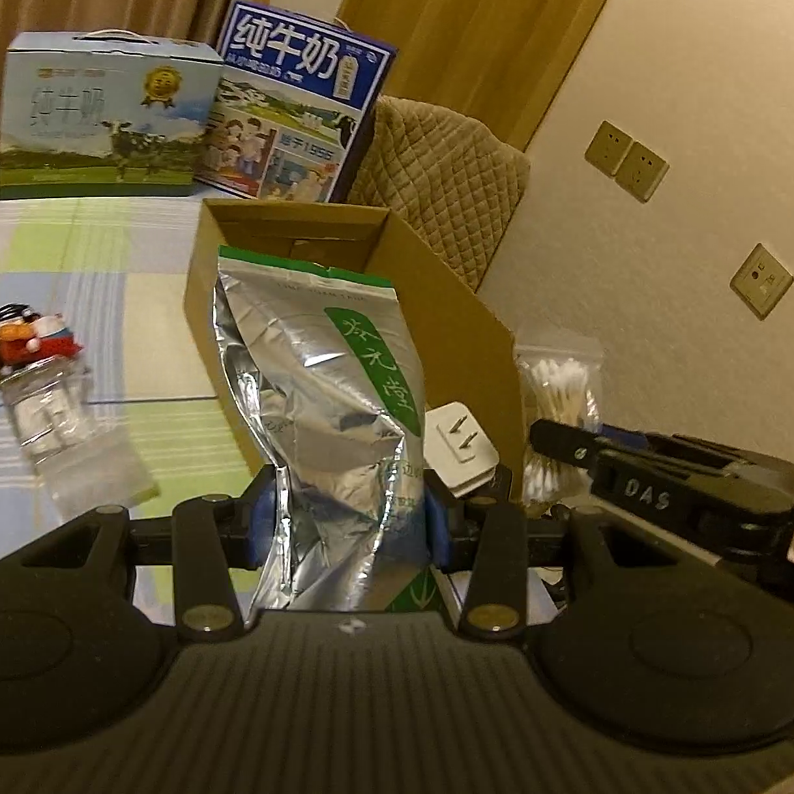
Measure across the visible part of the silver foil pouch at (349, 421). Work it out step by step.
True size: about 5.0 cm
Opposite edges: (252, 435), (424, 412)
Apparent size = sqrt((424 - 252)^2 + (435 - 412)^2) = 174 px
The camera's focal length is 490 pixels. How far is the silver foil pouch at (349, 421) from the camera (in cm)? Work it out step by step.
Distance from the camera = focal length * true size / apparent size = 490 * 5.0 / 174 = 14.1 cm
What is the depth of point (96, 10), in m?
0.97
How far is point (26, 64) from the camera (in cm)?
37.1
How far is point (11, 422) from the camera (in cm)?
30.9
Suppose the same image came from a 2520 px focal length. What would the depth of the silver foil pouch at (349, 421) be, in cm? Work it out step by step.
Distance from the camera = focal length * true size / apparent size = 2520 * 5.0 / 174 = 72.4 cm
